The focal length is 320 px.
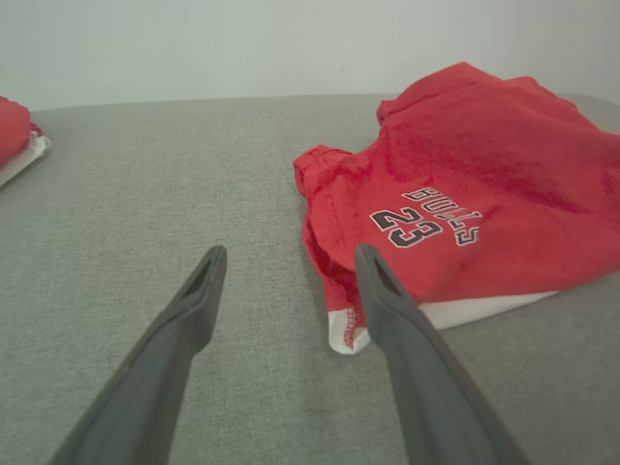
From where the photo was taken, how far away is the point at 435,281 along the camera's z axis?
0.582ft

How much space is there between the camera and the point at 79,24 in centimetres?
47.5

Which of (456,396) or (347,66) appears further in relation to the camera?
(347,66)

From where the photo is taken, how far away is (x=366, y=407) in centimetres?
14.9

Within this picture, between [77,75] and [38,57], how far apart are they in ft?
0.197

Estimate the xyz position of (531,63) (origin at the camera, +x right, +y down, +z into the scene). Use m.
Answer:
(0.478, -0.365, 0.710)

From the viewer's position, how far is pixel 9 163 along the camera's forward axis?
0.774ft

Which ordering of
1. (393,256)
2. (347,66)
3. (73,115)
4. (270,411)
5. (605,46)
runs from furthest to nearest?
1. (605,46)
2. (347,66)
3. (73,115)
4. (393,256)
5. (270,411)

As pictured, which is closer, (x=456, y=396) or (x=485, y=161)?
(x=456, y=396)

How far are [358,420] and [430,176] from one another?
18.0cm

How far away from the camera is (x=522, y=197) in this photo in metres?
0.235

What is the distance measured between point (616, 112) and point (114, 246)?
0.660 m

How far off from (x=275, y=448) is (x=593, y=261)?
22.3 centimetres

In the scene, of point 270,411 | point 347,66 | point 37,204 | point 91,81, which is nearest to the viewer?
point 270,411

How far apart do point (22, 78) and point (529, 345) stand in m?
0.758

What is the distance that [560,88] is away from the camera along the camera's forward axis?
0.764 metres

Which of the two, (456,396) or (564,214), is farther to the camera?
(564,214)

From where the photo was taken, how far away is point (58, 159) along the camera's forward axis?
268 mm

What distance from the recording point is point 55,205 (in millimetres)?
220

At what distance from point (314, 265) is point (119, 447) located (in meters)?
0.142

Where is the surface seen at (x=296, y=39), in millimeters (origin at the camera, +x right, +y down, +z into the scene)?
(-24, -346, 572)

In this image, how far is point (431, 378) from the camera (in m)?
0.067

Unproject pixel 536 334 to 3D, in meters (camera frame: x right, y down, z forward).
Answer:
(0.130, 0.059, 0.184)
